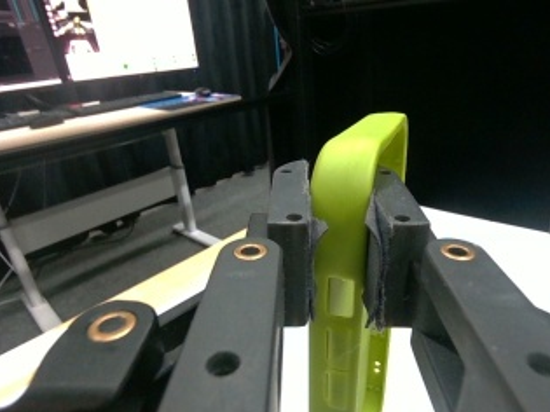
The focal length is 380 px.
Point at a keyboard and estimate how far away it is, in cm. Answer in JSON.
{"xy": [124, 103], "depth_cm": 149.6}
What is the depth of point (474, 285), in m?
0.07
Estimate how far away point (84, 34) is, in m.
1.47
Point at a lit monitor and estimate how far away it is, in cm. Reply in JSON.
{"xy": [119, 35], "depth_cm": 155.1}
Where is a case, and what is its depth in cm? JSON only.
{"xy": [348, 262], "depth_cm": 9.9}
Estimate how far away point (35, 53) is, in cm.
136.9
